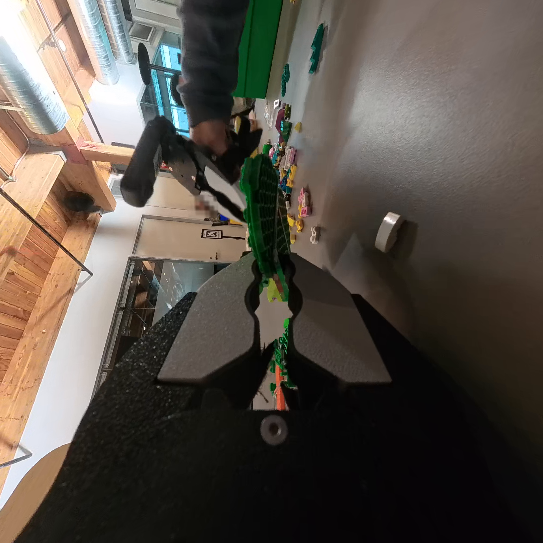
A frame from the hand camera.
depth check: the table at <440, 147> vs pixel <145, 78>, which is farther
I'd go with pixel <145, 78>.
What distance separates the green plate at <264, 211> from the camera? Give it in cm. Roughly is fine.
10 cm, roughly.
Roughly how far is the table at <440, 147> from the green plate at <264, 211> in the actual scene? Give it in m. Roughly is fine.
Around 0.07 m, point to point.
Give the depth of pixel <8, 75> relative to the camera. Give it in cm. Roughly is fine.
199 cm from the camera.
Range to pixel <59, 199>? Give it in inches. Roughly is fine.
147 in or so.
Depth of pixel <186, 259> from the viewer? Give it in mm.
Pixel <186, 259> sits about 4278 mm away.
